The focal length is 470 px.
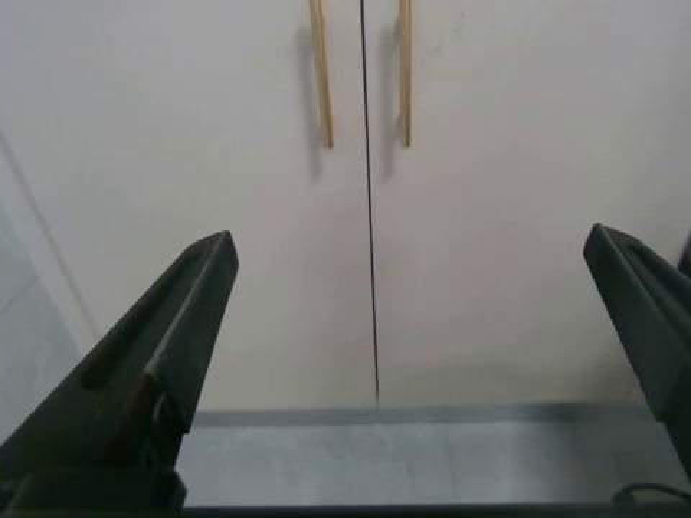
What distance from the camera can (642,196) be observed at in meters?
0.500

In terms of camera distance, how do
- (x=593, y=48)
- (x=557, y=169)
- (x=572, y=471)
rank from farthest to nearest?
(x=572, y=471), (x=557, y=169), (x=593, y=48)

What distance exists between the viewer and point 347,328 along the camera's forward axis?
637 mm

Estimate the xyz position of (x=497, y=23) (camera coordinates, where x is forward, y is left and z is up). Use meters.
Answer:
(0.410, -0.137, 0.212)

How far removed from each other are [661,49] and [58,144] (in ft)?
1.970

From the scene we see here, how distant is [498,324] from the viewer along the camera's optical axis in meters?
0.624

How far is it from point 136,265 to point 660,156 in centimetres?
61.1

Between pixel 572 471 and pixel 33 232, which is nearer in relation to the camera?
pixel 33 232

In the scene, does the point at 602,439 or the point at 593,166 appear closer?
the point at 593,166

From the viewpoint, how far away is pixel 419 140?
0.477m

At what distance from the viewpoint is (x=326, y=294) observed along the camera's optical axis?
60.1cm

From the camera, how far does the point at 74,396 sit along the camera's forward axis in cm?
7.6

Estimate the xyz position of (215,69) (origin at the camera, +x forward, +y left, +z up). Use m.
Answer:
(0.446, 0.121, 0.178)

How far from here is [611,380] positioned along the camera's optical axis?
688 mm

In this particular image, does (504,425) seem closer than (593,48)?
No

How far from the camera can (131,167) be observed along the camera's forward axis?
50.8 cm

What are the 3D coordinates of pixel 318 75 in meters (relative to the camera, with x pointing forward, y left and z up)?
(0.423, 0.023, 0.166)

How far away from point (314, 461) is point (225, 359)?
259 mm

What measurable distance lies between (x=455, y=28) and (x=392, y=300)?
326mm

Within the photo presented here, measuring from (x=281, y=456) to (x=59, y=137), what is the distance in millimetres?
585

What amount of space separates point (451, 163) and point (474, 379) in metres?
0.359

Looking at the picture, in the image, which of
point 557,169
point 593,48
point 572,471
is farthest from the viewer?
point 572,471

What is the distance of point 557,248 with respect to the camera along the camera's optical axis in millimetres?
546
